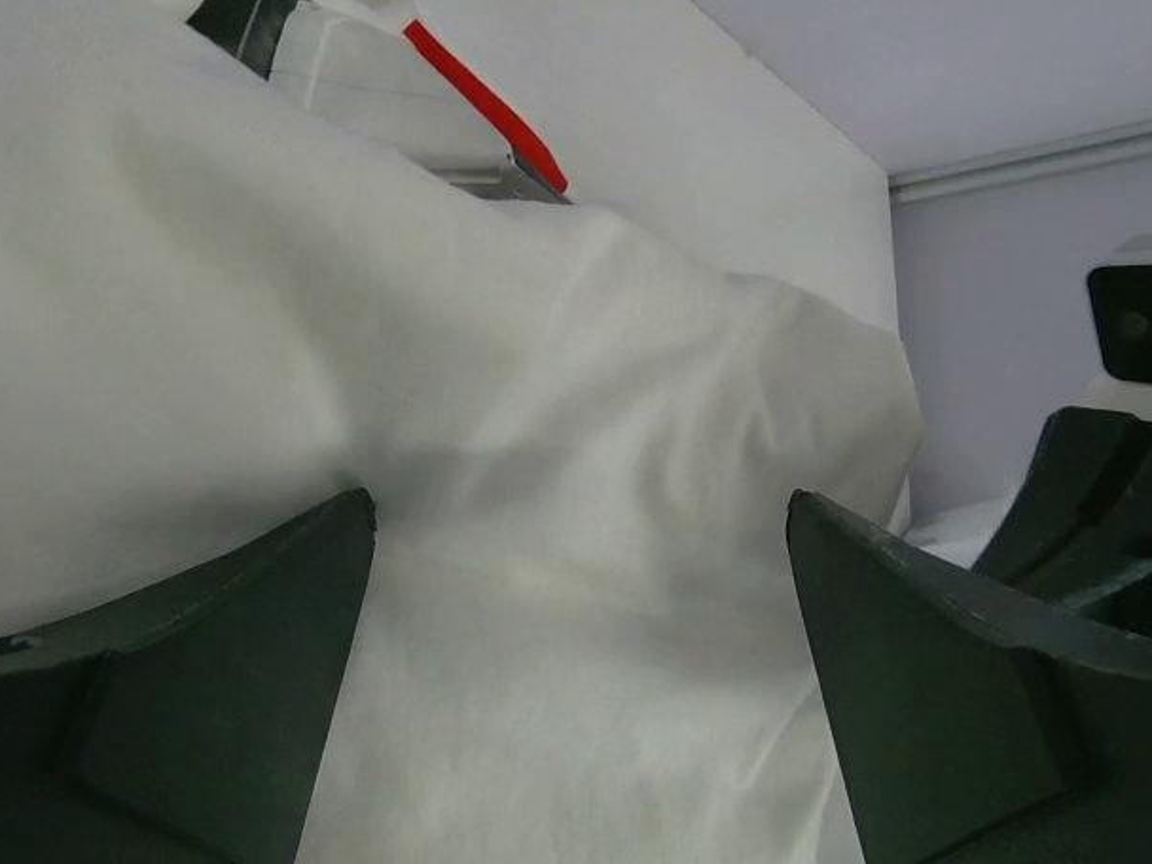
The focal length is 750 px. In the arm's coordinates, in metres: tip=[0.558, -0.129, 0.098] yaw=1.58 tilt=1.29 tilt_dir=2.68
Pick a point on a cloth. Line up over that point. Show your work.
Cloth: pixel (245, 315)
Going straight down, the gripper lands at: (442, 508)
Gap right in the picture: about -0.051 m
Gap up in the picture: about 0.033 m
Picture right, in the arm's axes = (cos(yaw), sin(yaw)) = (cos(1.58), sin(1.58)) = (-0.009, 1.000)
Picture up, in the arm's axes = (-sin(yaw), cos(yaw)) = (-1.000, -0.009)
Move = gap right * picture right + gap up * picture up = -0.051 * (-0.009, 1.000) + 0.033 * (-1.000, -0.009) = (-0.033, -0.051) m
Goal = tip + move = (0.558, -0.129) + (-0.033, -0.051) = (0.525, -0.180) m
Distance to move = sqrt((-0.033)^2 + (-0.051)^2) = 0.061 m
Lined up before moving (within 0.02 m)? 0.061 >= 0.02, so no
